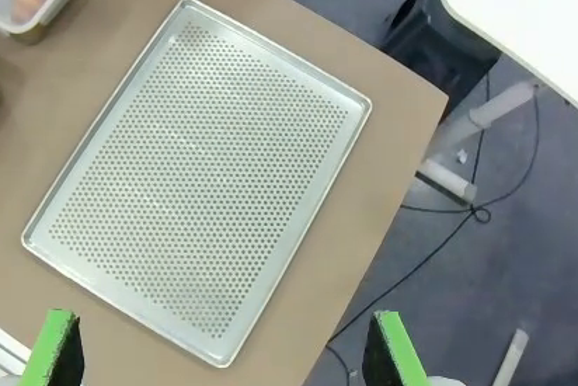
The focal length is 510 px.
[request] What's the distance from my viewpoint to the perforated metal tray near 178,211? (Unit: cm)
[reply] 64.1 cm
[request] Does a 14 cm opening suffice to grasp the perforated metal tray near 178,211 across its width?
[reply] nope
